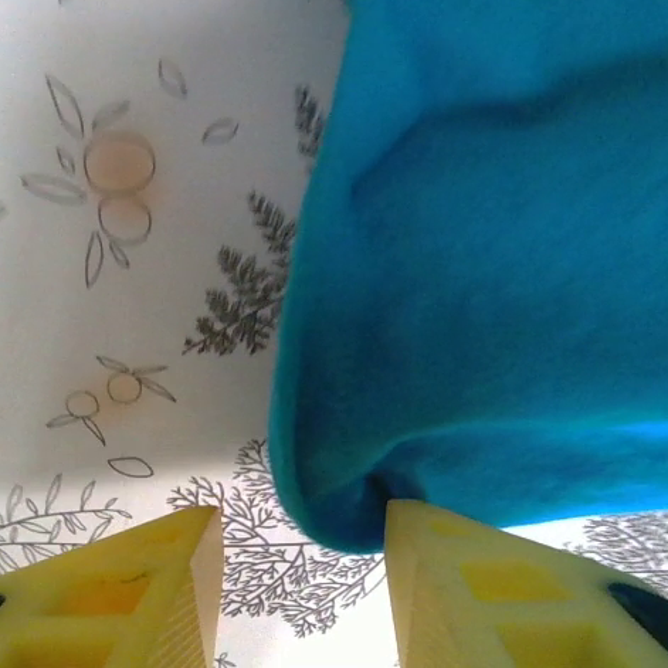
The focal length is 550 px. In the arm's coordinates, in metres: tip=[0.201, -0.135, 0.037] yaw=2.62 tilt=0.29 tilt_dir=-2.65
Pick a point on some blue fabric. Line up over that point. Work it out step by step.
Blue fabric: at (526, 132)
Spot straight below the gripper: (284, 462)
Error right in the image: about 0.037 m
Error up in the image: about 0.065 m
Image right, in the arm's axes = (cos(yaw), sin(yaw)) = (cos(2.62), sin(2.62)) = (-0.867, 0.498)
Image up, in the arm's axes = (-sin(yaw), cos(yaw)) = (-0.498, -0.867)
Move = error right * image right + error up * image up = 0.037 * (-0.867, 0.498) + 0.065 * (-0.498, -0.867) = (-0.064, -0.038) m
New position = tip + move = (0.201, -0.135) + (-0.064, -0.038) = (0.137, -0.173) m
Length of the move = sqrt((-0.064)^2 + (-0.038)^2) = 0.074 m
Lined up already (within 0.02 m)? 0.074 >= 0.02, so no
